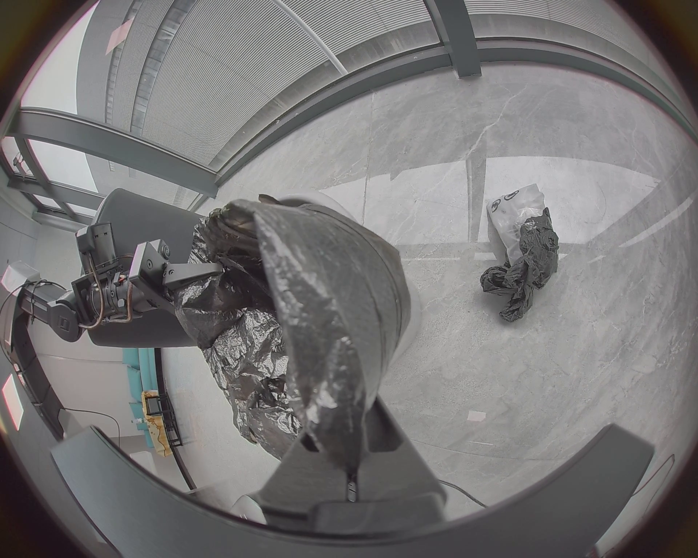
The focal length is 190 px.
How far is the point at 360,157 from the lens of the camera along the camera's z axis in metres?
0.421

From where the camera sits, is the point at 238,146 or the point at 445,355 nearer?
the point at 445,355

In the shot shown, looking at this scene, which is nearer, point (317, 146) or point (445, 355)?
point (445, 355)

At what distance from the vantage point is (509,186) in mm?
240

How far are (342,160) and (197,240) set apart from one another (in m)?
0.417

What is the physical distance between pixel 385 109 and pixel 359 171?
0.214 meters

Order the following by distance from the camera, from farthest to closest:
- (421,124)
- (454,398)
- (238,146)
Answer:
(238,146) > (421,124) > (454,398)

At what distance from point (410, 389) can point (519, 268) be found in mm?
255

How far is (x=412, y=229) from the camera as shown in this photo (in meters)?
0.332

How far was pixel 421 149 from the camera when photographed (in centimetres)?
33.5

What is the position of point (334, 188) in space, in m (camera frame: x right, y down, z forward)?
(-0.034, -0.232, 0.454)

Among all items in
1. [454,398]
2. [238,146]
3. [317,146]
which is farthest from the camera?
[238,146]

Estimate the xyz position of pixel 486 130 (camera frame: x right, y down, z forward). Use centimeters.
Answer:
(27.8, -29.7, 25.9)

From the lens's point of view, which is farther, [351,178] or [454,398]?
[351,178]

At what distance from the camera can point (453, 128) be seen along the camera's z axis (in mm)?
296

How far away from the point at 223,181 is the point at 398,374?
4.674ft

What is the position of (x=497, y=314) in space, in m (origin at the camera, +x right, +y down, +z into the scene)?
(0.229, 0.054, 0.237)

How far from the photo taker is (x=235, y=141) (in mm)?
775

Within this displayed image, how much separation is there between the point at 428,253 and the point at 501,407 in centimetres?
28.6

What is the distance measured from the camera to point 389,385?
31.3cm

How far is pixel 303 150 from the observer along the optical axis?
22.33 inches

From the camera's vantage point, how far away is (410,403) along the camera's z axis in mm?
287

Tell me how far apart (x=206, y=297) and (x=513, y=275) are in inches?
13.99
